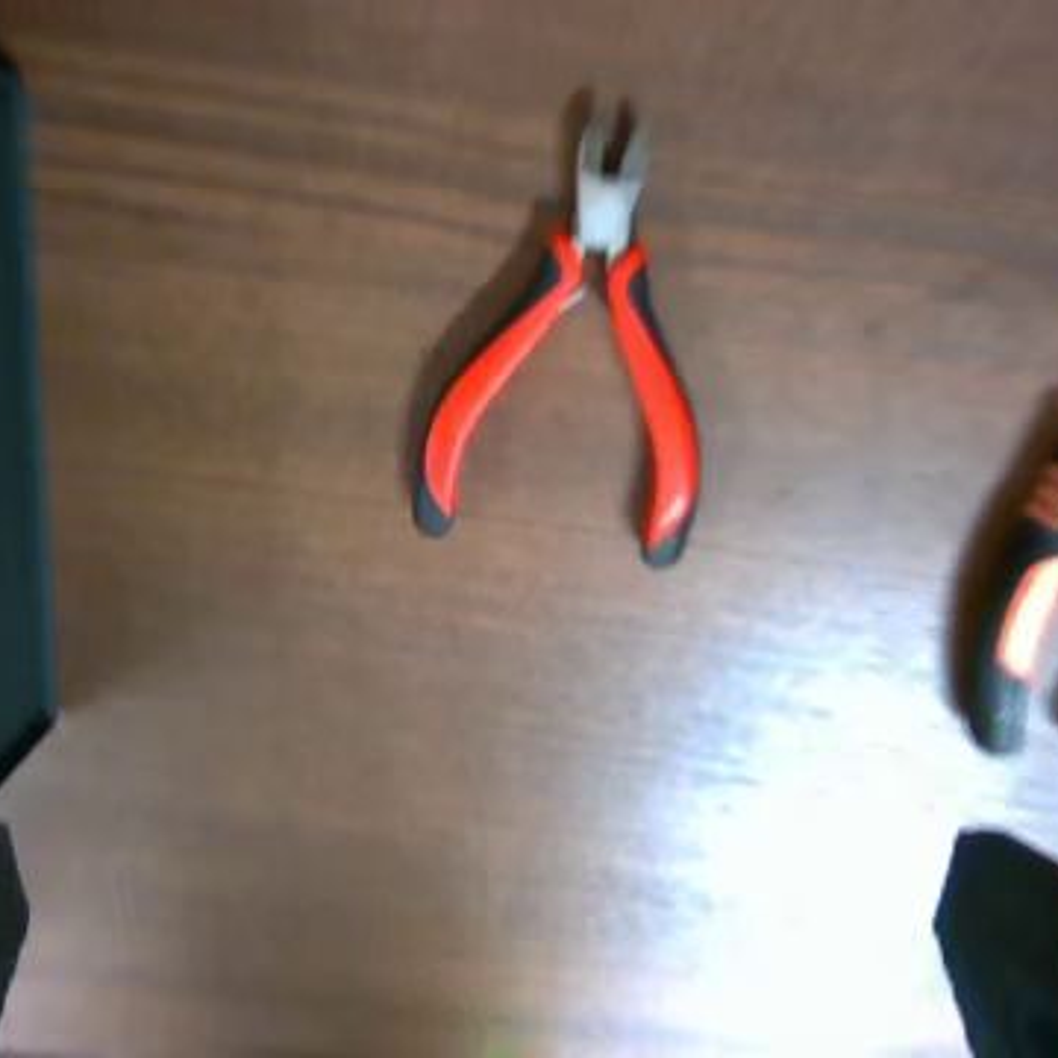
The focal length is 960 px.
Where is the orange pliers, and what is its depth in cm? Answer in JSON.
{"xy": [609, 189], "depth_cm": 22.0}
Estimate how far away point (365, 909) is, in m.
0.310
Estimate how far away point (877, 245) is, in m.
0.230
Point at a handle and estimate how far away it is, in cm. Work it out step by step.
Pixel: (627, 289)
Endpoints: (636, 245), (678, 554)
Apparent size = √((678 − 636)² + (554 − 245)²) = 312 px
True size ≈ 7.8 cm
Depth = focal length × true size / apparent size = 960 × 7.8 / 312 = 24.0 cm
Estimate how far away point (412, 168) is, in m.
0.230
